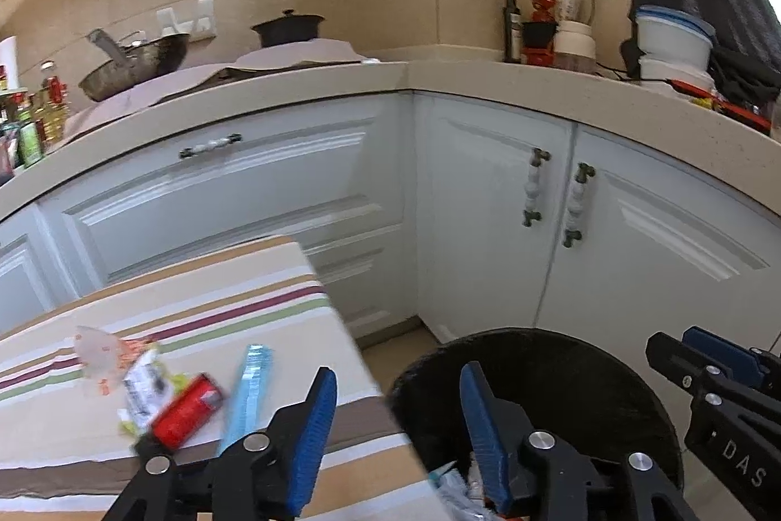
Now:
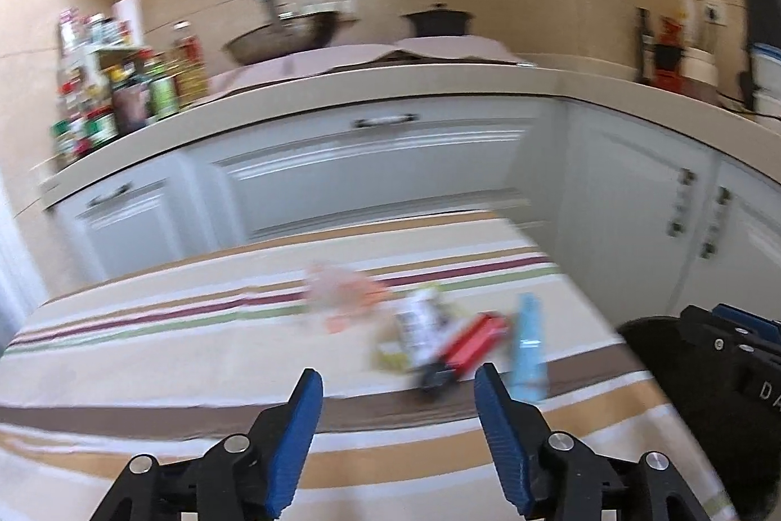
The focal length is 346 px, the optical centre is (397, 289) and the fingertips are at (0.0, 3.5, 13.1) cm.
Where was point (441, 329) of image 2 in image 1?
[159, 395]
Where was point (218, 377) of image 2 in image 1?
[30, 441]
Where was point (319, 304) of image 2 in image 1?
[90, 368]
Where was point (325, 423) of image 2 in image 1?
[70, 485]
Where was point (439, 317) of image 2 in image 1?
[155, 383]
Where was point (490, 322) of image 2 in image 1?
[206, 384]
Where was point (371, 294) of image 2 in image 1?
[123, 356]
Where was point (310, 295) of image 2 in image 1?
[82, 360]
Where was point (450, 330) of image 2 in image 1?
[167, 396]
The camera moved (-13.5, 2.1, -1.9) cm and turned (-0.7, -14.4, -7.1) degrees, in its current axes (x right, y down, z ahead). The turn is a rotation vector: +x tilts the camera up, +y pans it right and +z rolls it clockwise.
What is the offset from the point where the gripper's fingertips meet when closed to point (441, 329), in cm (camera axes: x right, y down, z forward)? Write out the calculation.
Same point in image 1: (159, 395)
Lens distortion: too large to triangulate
Estimated depth ~ 22.0 cm
Right of the camera = (x - centre x) * depth / focal length = (441 - 397) * 22.0 / 346 = 2.8 cm
Down from the camera = (y - centre y) * depth / focal length = (329 - 289) * 22.0 / 346 = 2.5 cm
From the fingertips = (right, down, depth) - fingertips = (2.8, 2.5, 22.0) - (0.0, 3.5, 13.1) = (2.8, -1.0, 8.9) cm
Between the fingers? no
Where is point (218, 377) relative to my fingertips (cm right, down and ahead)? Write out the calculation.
Same point in image 1: (30, 441)
Lens distortion: too large to triangulate
Estimated depth ~ 22.4 cm
Right of the camera ~ -13.2 cm
Down from the camera ~ 6.5 cm
From the fingertips = (right, down, depth) - fingertips = (-13.2, 6.5, 22.4) - (0.0, 3.5, 13.1) = (-13.2, 3.0, 9.3) cm
Between the fingers? no
